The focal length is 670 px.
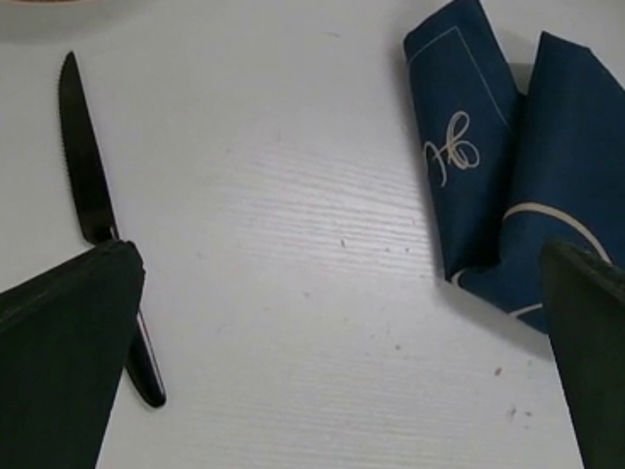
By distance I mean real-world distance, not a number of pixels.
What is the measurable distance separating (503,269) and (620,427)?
0.31 m

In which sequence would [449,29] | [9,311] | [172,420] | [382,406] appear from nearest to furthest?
[9,311] → [172,420] → [382,406] → [449,29]

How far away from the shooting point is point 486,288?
1.348ft

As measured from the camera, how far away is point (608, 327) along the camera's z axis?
108 mm

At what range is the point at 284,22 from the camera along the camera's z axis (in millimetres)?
447

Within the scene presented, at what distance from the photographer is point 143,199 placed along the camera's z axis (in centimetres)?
40.1

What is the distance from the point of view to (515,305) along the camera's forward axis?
0.41m

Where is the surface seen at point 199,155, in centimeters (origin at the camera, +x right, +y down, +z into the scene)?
(-6.9, -4.9, 41.5)

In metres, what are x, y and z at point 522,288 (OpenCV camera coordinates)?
(0.130, 0.033, 0.407)

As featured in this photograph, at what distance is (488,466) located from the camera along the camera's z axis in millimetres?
416

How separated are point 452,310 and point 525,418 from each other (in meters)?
0.08

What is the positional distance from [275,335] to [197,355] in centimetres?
4.6

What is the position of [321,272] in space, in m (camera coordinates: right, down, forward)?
(0.007, 0.023, 0.417)

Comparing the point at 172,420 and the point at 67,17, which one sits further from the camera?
the point at 67,17

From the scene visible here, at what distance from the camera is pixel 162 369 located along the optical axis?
38.5 centimetres

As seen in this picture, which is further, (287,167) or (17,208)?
(287,167)

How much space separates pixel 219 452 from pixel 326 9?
294mm

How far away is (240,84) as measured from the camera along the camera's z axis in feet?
1.41

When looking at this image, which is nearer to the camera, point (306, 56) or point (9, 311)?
point (9, 311)

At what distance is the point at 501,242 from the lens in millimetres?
410

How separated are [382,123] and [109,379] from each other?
339 millimetres

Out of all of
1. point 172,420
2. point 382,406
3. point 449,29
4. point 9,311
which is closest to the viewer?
point 9,311

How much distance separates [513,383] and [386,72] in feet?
0.74
